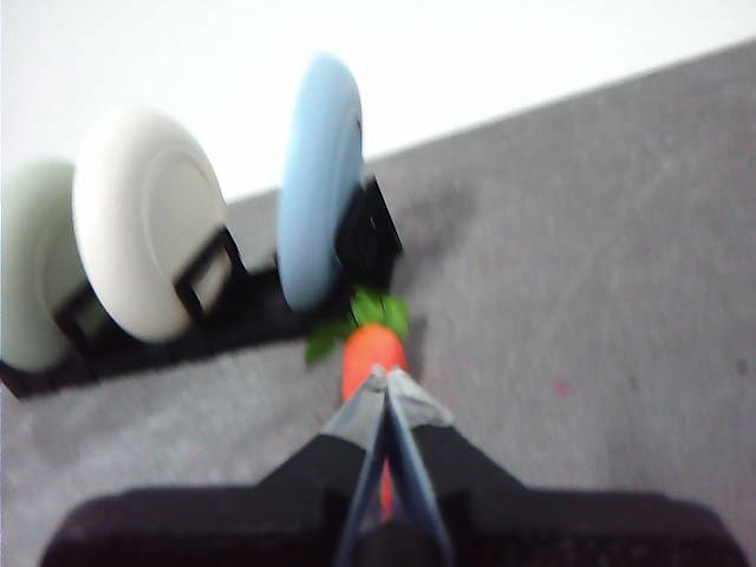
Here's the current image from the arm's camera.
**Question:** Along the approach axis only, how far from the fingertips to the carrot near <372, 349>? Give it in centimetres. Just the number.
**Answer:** 18.0

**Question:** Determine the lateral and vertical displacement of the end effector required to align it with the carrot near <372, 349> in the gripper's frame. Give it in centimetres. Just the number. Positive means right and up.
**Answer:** [-0.9, -8.8]

